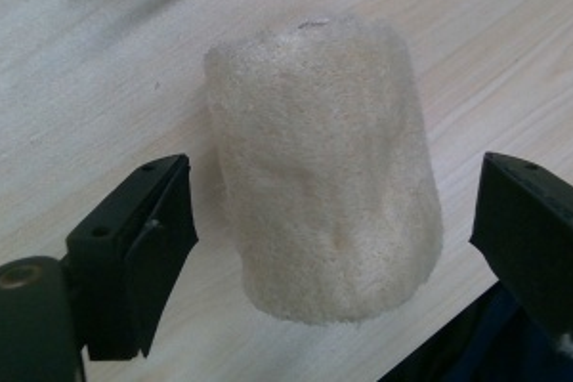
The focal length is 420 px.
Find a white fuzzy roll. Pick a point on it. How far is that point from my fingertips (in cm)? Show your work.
Where the fingertips would meet: pixel (331, 176), depth ≈ 11.2 cm
White fuzzy roll: pixel (335, 207), depth ≈ 10.3 cm
Ahead = object depth - fingertip depth = 10.3 - 11.2 = -0.9 cm
Right of the fingertips ≈ 0.0 cm
Down from the fingertips ≈ 0.7 cm
Distance = sqrt(ahead^2 + right^2 + down^2) = sqrt((-0.9)^2 + 0.0^2 + 0.7^2) = 1.1 cm
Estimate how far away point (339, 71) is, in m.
0.100
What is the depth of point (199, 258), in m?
0.157
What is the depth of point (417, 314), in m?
0.189
